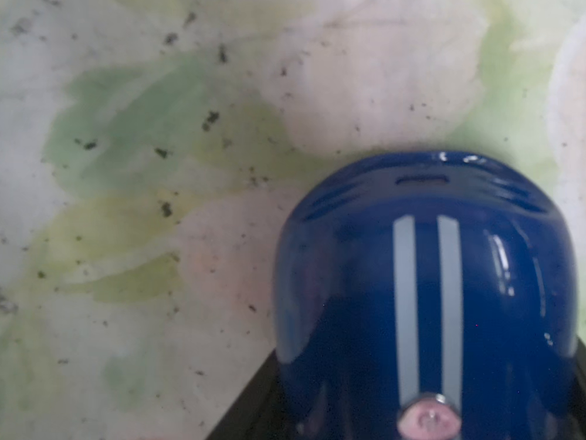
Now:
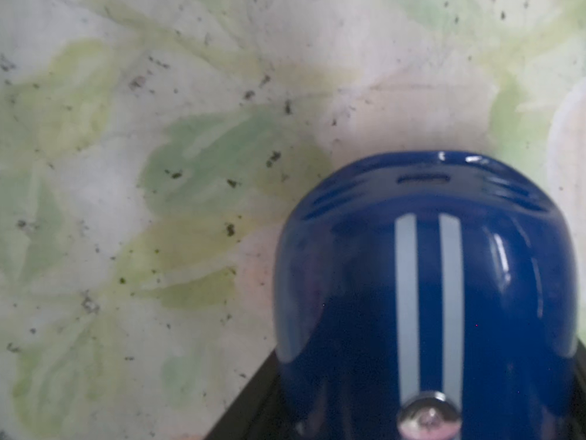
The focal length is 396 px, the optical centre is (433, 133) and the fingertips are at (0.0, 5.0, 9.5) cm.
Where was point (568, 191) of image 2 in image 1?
[573, 148]
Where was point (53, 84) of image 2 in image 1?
out of view
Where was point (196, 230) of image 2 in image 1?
[124, 211]
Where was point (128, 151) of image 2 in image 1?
[24, 117]
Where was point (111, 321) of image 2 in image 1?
[34, 321]
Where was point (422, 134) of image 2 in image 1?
[394, 83]
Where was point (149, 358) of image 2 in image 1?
[87, 360]
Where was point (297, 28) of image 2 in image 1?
out of view
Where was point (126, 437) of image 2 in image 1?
out of view
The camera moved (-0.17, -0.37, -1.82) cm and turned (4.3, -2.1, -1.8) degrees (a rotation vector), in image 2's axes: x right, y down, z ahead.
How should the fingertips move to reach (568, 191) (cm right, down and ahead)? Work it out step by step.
In image 1: (573, 148)
Lens distortion: small
Corrected for the turn = (573, 148) rotated by (-4.3, 2.1, 1.8) degrees = (589, 183)
Disparity in x = 589 - 568 = 21 px
Pixels from centre = 589 - 433 = 156 px
Depth = (focal length * move right - pixels from centre * move ahead) / disparity = (396 * (-0.17) - 156 * (-1.82)) / 21 = (-67.32 - (-283.92)) / 21 = 216.6 / 21 = 10.3 cm
Right of the camera = (x - centre x) * depth / focal length = (568 - 433) * 10.3 / 396 = 3.5 cm
Down from the camera = (y - centre y) * depth / focal length = (191 - 133) * 10.3 / 396 = 1.5 cm
From the fingertips = (right, down, depth) - fingertips = (3.5, 1.5, 10.3) - (0.0, 5.0, 9.5) = (3.5, -3.5, 0.8) cm
Between the fingers? no
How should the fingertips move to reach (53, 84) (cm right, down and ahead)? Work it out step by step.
In image 1: out of view, so can't triangulate
Depth: about 9.6 cm
Right of the camera = (x - centre x) * depth / focal length = (53 - 433) * 9.6 / 396 = -9.2 cm
Down from the camera = (y - centre y) * depth / focal length = (84 - 133) * 9.6 / 396 = -1.2 cm
From the fingertips = (right, down, depth) - fingertips = (-9.2, -1.2, 9.6) - (0.0, 5.0, 9.5) = (-9.2, -6.2, 0.1) cm
Between the fingers? no
